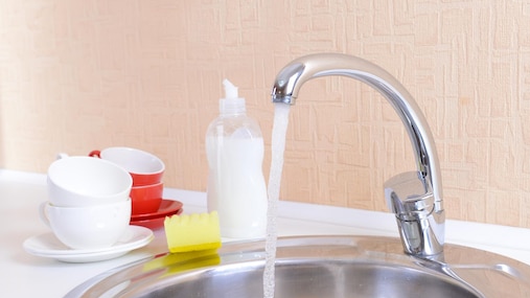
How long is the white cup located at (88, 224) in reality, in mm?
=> 97 mm
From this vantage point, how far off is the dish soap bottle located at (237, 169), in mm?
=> 1385 mm
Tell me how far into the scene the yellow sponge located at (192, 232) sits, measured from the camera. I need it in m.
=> 1.326 m
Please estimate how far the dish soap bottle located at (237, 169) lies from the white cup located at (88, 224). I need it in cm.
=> 20.3 cm
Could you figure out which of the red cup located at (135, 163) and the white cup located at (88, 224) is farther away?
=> The red cup
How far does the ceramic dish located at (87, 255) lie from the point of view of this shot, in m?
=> 1.297 m
